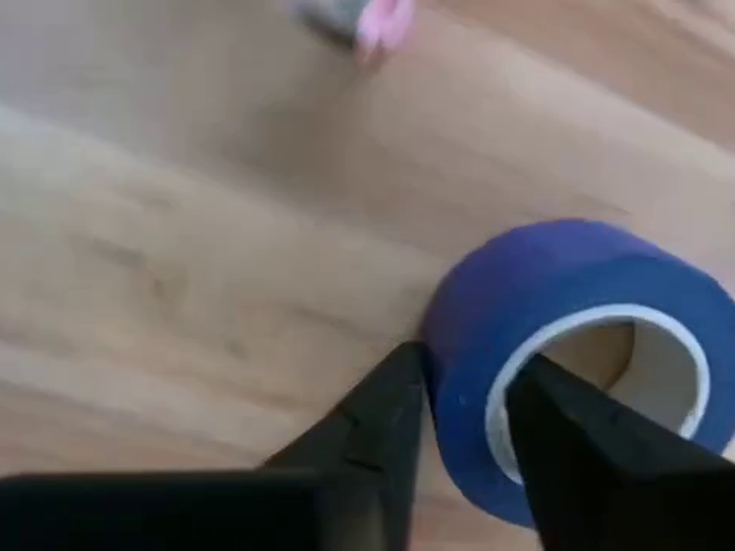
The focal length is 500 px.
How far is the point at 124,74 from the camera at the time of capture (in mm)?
91

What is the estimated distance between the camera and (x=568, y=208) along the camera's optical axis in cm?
9.6

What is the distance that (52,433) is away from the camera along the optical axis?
0.381 ft

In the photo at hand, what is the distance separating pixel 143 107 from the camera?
93mm

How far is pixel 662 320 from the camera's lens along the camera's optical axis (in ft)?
0.277

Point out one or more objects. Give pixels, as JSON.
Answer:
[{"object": "purple tape roll", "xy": [587, 368]}]

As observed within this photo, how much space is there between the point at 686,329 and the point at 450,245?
0.047 metres

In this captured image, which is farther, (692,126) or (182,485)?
(692,126)

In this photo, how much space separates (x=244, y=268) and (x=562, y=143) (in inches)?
2.65

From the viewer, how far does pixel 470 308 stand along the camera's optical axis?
89 mm

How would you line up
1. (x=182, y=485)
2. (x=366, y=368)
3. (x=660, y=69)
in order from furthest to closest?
(x=366, y=368) > (x=660, y=69) > (x=182, y=485)

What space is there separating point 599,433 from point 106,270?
0.094 metres

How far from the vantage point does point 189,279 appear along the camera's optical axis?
104 millimetres

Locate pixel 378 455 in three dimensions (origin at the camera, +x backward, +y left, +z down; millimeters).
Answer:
(-62, -2, 22)

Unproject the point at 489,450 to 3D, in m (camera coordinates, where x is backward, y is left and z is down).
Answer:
(-0.091, -0.023, 0.033)

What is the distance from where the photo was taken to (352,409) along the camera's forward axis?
7.5 cm

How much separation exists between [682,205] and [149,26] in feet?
0.344

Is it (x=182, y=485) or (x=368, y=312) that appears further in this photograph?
(x=368, y=312)
